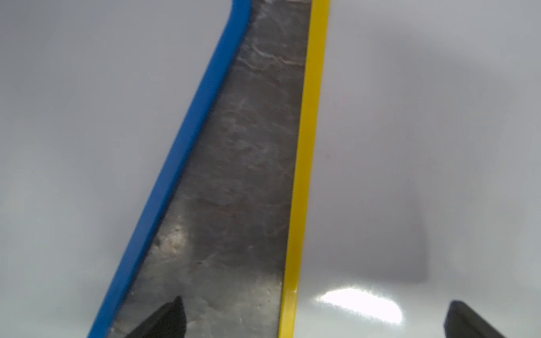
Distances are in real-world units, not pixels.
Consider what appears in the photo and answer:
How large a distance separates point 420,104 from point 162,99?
91mm

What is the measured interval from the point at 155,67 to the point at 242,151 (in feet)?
0.124

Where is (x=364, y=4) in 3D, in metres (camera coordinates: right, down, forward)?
(0.032, -0.052, 0.087)

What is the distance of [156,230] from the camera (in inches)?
4.16

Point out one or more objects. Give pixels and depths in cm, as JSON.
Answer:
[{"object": "board", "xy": [480, 139], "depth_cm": 9.2}]

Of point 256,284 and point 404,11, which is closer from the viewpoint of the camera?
point 404,11

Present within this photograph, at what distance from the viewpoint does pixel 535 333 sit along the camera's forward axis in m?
0.108

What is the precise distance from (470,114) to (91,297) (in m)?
0.155

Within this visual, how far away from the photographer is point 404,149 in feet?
0.312

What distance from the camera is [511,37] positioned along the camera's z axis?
8.5 cm

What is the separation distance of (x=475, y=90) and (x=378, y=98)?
3.7 centimetres

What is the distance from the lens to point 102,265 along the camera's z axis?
10.7 cm

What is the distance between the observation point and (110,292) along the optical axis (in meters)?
0.109

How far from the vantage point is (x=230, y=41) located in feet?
0.292

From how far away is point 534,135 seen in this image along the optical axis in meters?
0.091

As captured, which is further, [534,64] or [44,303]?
[44,303]

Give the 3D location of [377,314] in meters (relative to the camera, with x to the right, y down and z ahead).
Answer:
(0.046, 0.058, 0.109)
